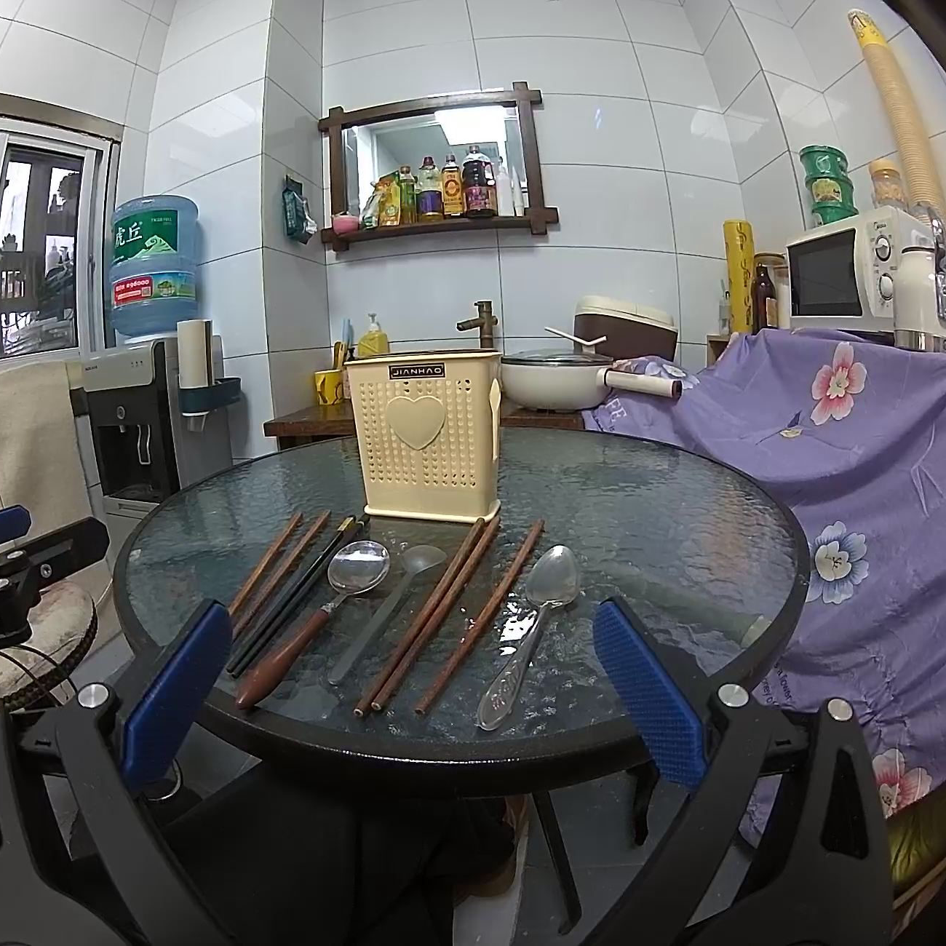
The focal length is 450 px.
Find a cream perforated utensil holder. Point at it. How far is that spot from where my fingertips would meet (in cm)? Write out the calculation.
Where the fingertips would meet: pixel (414, 594), depth ≈ 12.9 cm
Cream perforated utensil holder: pixel (427, 444), depth ≈ 42.0 cm
Forward = object depth − fingertip depth = 42.0 − 12.9 = 29.1 cm
Right of the fingertips ≈ 1.5 cm
Down from the fingertips ≈ -6.1 cm
Straight-line distance = √(forward² + right² + down²) = √(29.1² + 1.5² + (-6.1)²) = 29.8 cm
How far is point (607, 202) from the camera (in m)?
1.163
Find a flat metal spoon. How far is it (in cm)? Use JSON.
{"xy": [389, 612], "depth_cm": 29.3}
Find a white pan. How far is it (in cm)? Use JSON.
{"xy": [557, 379], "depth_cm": 95.1}
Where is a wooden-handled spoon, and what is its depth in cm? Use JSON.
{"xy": [331, 605], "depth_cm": 28.7}
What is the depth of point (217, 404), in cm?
106.3
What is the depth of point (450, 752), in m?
0.169
